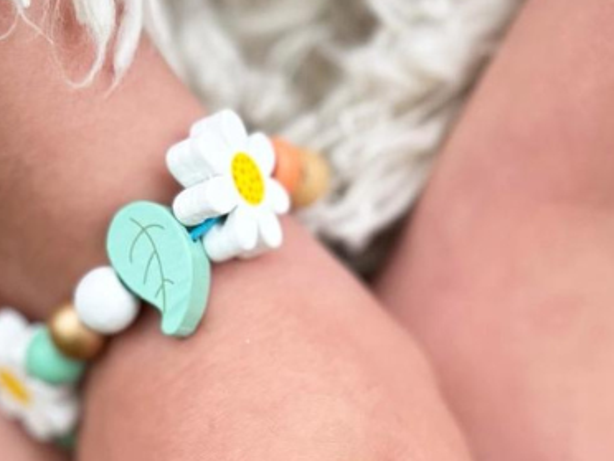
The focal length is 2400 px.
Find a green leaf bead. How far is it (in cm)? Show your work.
Position in the image: (160, 263)
Opposite edges: (124, 205), (197, 327)
Apparent size = sqrt((197 - 124)^2 + (327 - 205)^2) = 142 px
Physical size: about 2.0 cm
Depth = focal length * physical size / apparent size = 2400 * 2.0 / 142 = 33.8 cm
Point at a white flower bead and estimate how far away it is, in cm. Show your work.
Position in the image: (228, 189)
Opposite edges: (205, 118), (250, 256)
Apparent size = sqrt((250 - 205)^2 + (256 - 118)^2) = 145 px
Physical size: about 2.0 cm
Depth = focal length * physical size / apparent size = 2400 * 2.0 / 145 = 33.1 cm
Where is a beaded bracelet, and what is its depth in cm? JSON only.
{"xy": [149, 268], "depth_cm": 33.0}
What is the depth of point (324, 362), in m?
0.329
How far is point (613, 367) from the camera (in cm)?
36.0
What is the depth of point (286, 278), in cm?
33.5
